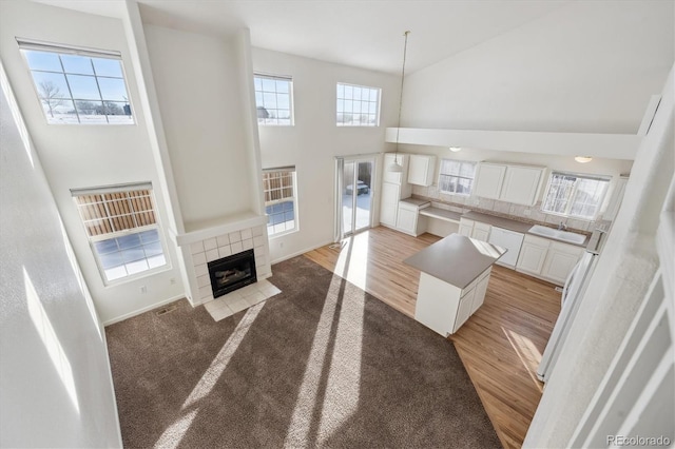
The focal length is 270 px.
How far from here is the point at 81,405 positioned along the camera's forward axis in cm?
159

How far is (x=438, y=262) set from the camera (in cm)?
367

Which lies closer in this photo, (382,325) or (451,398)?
(451,398)

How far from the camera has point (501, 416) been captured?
2.70 m

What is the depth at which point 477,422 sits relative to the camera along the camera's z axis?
2639 millimetres

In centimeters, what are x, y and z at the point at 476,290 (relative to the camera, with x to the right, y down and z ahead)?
(192, 91, 378)

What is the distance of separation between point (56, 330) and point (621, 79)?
6787mm

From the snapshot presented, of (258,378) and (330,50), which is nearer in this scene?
(258,378)

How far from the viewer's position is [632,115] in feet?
13.1

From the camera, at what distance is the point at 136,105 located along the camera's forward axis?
343 centimetres

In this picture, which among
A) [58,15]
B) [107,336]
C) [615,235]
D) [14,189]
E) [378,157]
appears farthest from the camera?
[378,157]

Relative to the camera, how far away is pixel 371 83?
5969 millimetres

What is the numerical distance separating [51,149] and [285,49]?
3.34 meters

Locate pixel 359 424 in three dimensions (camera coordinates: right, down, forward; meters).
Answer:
(0.21, 1.90, 2.60)

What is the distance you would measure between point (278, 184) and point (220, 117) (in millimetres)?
1520

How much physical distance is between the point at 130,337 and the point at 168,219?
5.32 ft

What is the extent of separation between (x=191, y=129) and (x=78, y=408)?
133 inches

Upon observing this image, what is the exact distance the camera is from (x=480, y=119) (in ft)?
17.7

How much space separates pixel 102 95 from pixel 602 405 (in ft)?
15.7

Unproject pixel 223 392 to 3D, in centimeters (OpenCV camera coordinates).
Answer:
(-121, 177, 288)

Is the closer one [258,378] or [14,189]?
[14,189]

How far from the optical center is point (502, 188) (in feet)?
17.4

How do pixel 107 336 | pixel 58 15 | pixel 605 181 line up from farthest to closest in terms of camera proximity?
pixel 605 181 > pixel 107 336 > pixel 58 15
